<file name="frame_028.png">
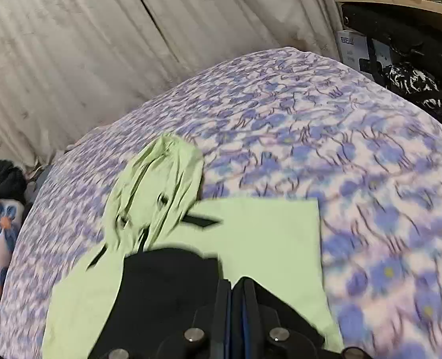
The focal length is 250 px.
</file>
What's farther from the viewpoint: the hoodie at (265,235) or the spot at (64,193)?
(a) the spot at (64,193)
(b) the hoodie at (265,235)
(a) the spot at (64,193)
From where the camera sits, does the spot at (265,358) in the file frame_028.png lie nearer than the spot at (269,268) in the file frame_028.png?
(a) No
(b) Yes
(b) Yes
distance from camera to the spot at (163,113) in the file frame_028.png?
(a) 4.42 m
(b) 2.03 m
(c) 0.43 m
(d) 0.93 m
(d) 0.93 m
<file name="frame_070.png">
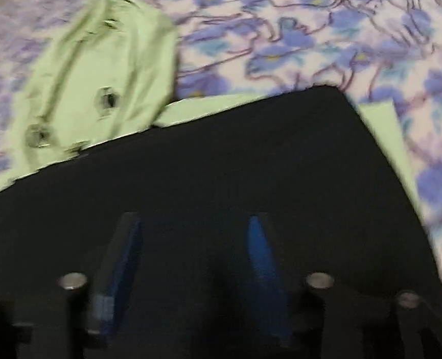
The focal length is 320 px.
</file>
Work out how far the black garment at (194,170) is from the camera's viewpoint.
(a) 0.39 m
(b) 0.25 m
(b) 0.25 m
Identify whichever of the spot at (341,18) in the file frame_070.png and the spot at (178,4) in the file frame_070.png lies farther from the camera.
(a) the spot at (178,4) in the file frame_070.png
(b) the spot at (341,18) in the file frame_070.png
(a) the spot at (178,4) in the file frame_070.png
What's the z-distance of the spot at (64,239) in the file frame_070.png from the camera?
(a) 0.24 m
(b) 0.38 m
(a) 0.24 m
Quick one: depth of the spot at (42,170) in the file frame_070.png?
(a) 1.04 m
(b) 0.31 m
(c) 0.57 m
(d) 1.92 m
(b) 0.31 m
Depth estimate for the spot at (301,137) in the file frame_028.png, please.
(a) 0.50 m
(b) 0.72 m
(a) 0.50 m
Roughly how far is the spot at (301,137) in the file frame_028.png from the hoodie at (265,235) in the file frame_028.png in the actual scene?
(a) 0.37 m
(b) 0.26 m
(b) 0.26 m
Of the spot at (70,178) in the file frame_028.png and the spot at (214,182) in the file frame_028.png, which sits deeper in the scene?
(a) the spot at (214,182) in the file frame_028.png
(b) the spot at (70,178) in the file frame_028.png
(b) the spot at (70,178) in the file frame_028.png
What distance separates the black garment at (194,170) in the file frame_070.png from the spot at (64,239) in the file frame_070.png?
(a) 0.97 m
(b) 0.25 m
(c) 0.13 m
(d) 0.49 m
(c) 0.13 m
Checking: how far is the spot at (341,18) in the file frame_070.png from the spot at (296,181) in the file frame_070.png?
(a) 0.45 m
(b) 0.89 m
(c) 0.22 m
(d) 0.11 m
(c) 0.22 m
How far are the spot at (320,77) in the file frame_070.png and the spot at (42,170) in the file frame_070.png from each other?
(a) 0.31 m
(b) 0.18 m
(a) 0.31 m
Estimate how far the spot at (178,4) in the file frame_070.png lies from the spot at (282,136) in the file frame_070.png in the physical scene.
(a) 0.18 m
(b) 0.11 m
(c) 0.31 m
(c) 0.31 m
